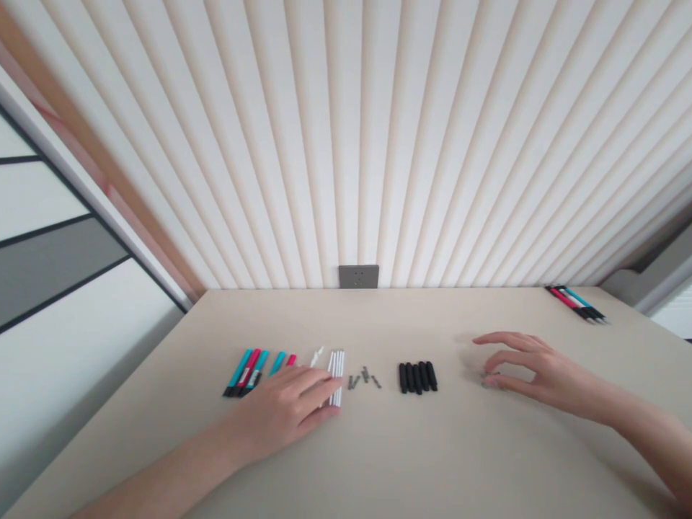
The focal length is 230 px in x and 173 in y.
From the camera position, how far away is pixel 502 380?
0.969ft

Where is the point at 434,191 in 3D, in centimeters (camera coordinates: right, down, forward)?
(37.3, -38.1, 94.2)

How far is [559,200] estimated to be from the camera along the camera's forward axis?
382 millimetres

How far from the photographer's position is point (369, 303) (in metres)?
0.49

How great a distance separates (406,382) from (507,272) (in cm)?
40.0

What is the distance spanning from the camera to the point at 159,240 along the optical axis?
0.45m

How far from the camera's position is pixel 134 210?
394mm

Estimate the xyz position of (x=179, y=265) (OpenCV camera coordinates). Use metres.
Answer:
(-0.353, 0.017, 0.498)

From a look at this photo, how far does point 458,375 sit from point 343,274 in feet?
1.00

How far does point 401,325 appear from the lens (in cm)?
43.2

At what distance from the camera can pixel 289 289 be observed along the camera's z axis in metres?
0.55

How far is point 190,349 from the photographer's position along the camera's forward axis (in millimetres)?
394

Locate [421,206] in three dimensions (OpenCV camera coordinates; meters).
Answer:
(0.334, -0.312, 0.993)

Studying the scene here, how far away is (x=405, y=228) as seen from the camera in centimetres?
106.6
